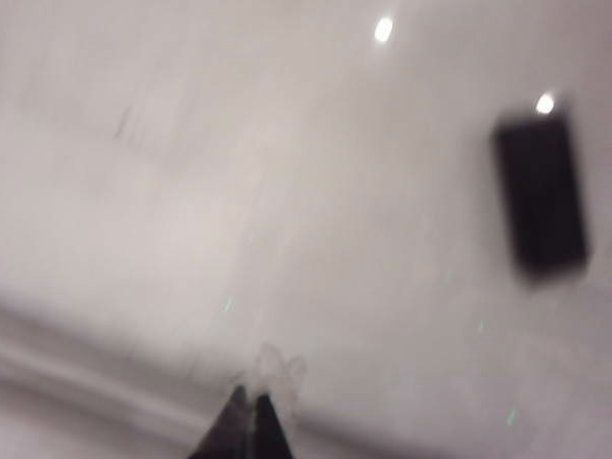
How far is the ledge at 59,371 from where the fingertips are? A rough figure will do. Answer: Around 0.24 m to the ledge at 59,371.
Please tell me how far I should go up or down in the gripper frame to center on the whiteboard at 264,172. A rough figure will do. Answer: Move 0.04 m up.
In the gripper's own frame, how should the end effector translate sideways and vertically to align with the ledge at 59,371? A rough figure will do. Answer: It's 0.18 m left and 0.11 m down.
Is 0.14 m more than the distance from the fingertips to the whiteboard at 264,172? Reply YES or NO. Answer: NO
